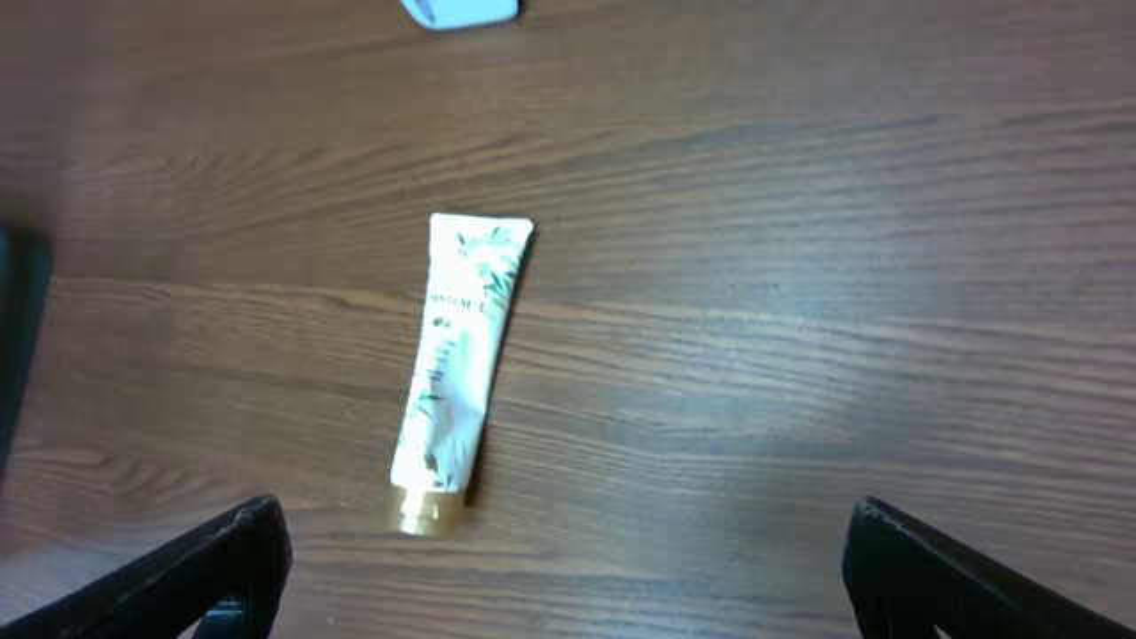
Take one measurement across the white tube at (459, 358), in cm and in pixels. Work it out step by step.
Real size ≈ 20.8 cm
Edges: (431, 535), (482, 219)
Size in the image = √((482 − 431)² + (535 − 219)²) = 320 px
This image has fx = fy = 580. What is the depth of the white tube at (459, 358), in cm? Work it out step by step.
Depth = focal length × real size ÷ size in the image = 580 × 20.8 ÷ 320 = 37.7 cm
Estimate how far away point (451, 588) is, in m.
0.392
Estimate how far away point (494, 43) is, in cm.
44.1
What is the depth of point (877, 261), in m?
0.331
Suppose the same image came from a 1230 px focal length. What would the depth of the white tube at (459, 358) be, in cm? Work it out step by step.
Depth = focal length × real size ÷ size in the image = 1230 × 20.8 ÷ 320 = 80.0 cm
